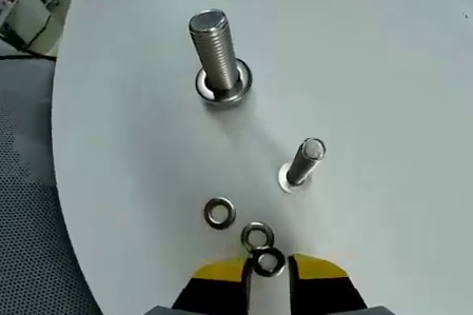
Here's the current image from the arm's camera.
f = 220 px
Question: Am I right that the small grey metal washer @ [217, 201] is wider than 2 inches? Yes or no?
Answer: No.

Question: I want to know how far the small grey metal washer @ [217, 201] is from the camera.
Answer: The camera is 5.1 inches from the small grey metal washer @ [217, 201].

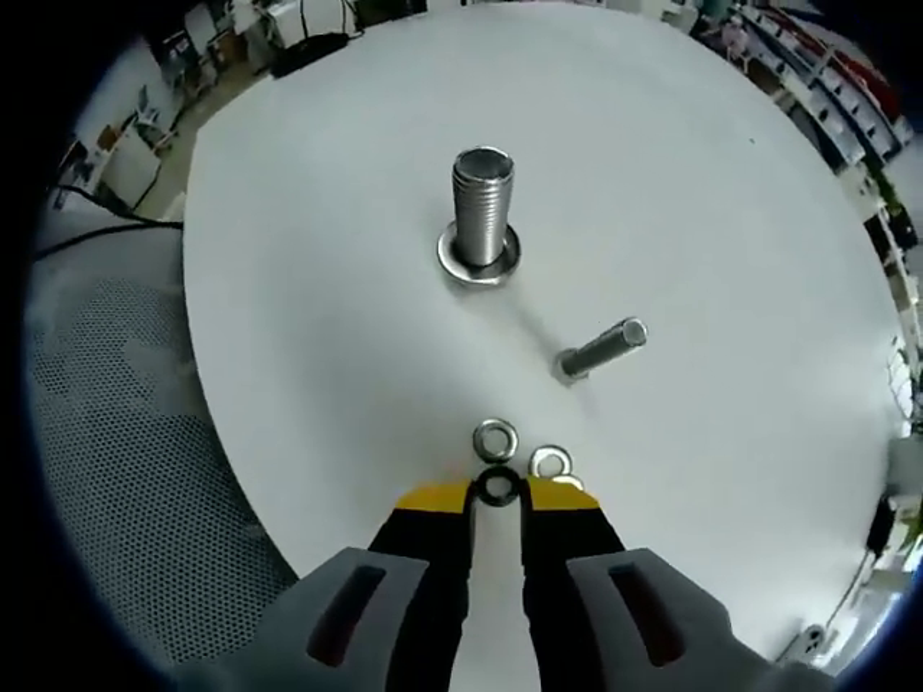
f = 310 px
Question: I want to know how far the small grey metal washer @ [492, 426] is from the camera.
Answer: The camera is 5.0 inches from the small grey metal washer @ [492, 426].

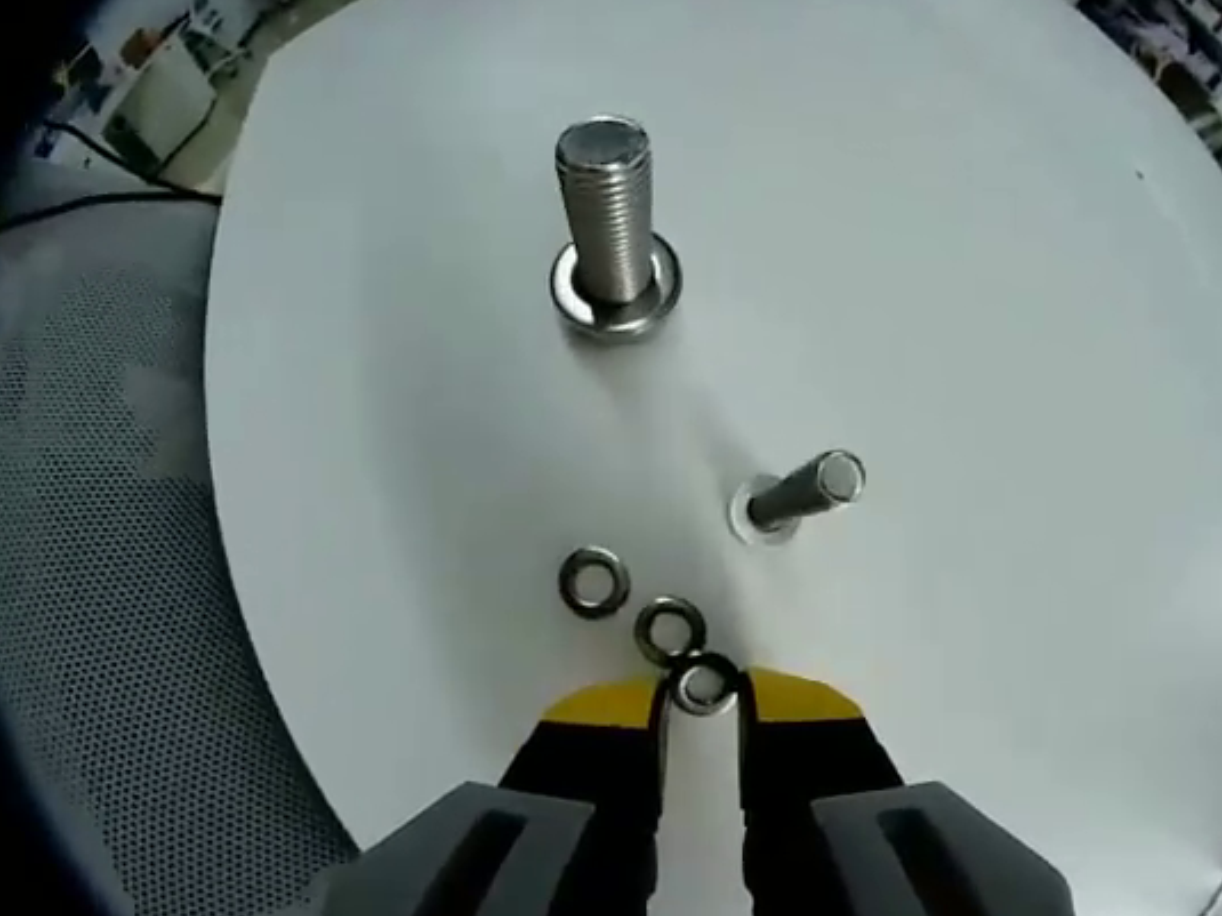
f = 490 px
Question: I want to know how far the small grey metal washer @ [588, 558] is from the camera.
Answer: The camera is 4.9 inches from the small grey metal washer @ [588, 558].

